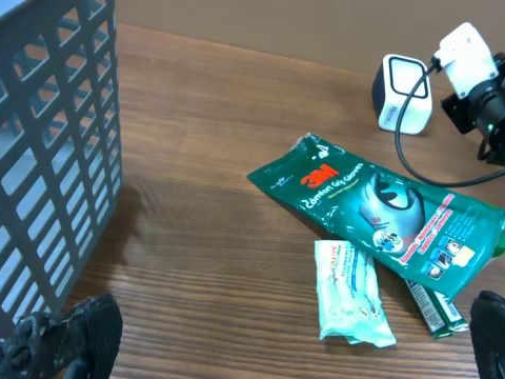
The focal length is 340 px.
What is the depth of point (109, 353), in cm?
8.8
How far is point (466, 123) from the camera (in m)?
0.475
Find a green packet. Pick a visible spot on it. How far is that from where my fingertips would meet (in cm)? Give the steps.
Where the fingertips would meet: at (295, 311), depth ≈ 9.5 cm
Green packet: at (426, 227), depth ≈ 37.3 cm
Ahead = object depth - fingertip depth = 37.3 - 9.5 = 27.8 cm
Right of the fingertips ≈ 14.1 cm
Down from the fingertips ≈ 0.7 cm
Straight-line distance = √(ahead² + right² + down²) = √(27.8² + 14.1² + 0.7²) = 31.2 cm
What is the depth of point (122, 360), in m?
0.295
